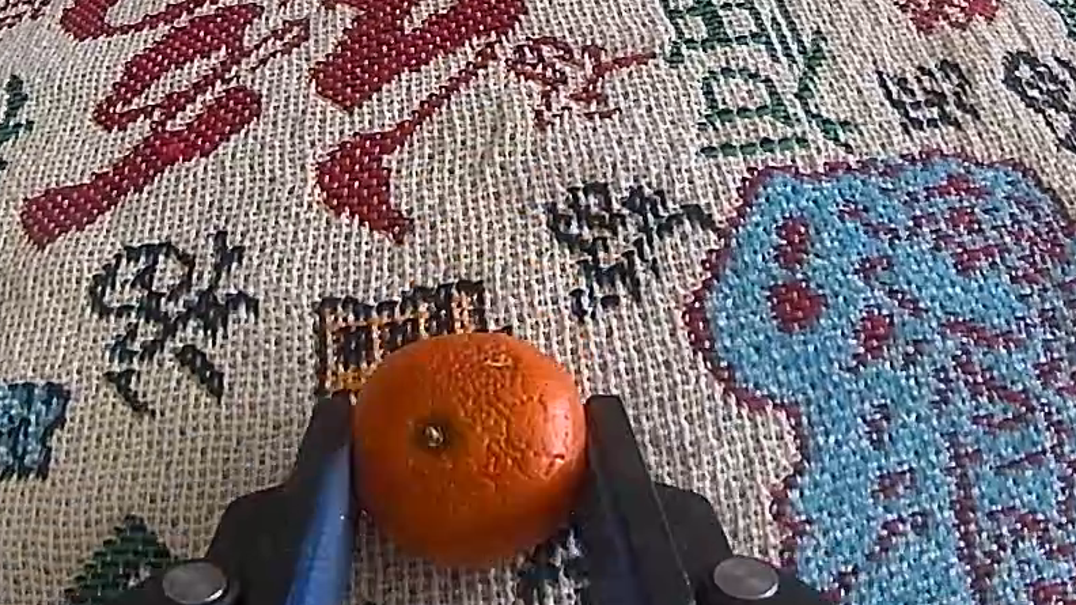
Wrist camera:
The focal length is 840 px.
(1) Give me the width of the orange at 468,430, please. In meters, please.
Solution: about 0.030 meters
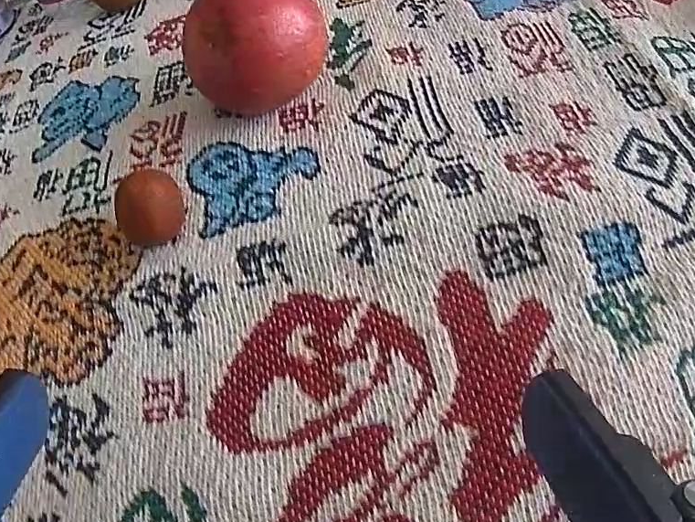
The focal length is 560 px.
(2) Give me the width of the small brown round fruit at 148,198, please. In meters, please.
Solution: about 0.028 meters
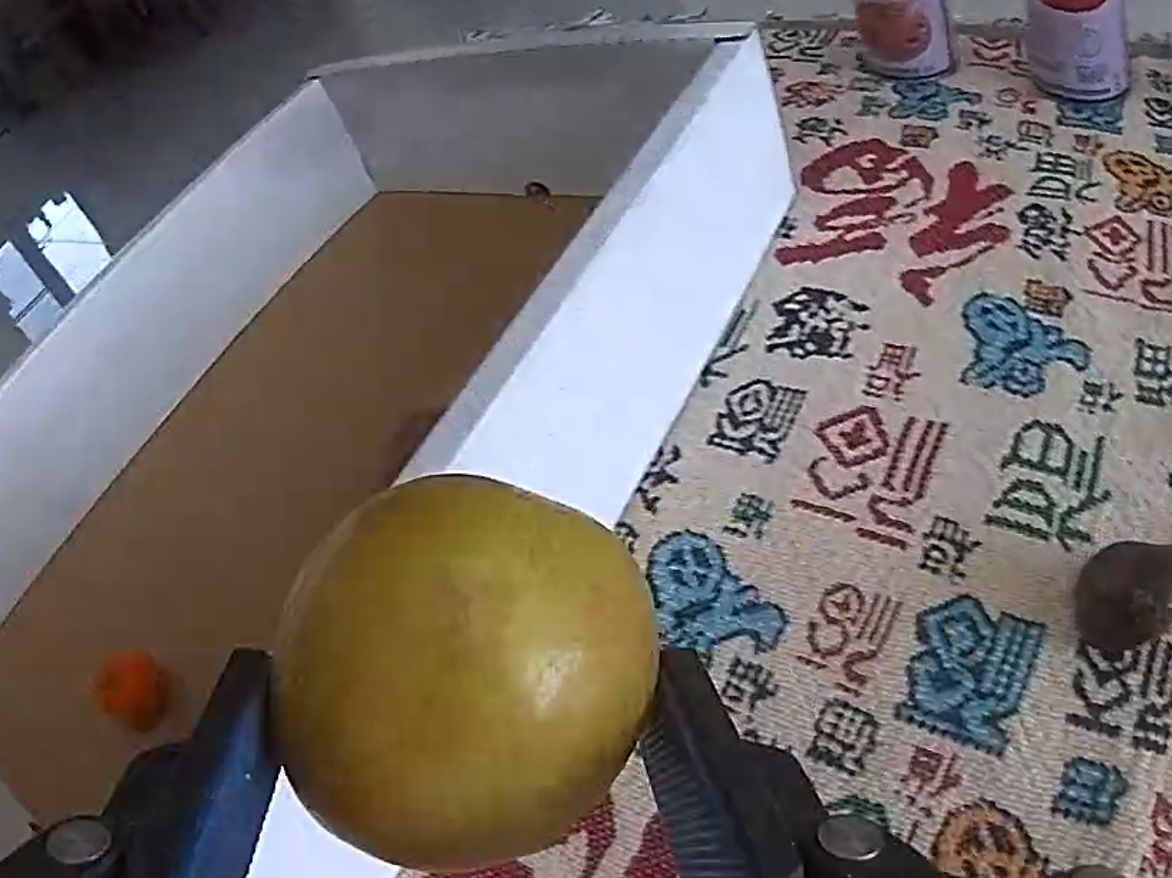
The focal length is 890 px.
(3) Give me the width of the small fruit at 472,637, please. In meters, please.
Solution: about 0.049 meters
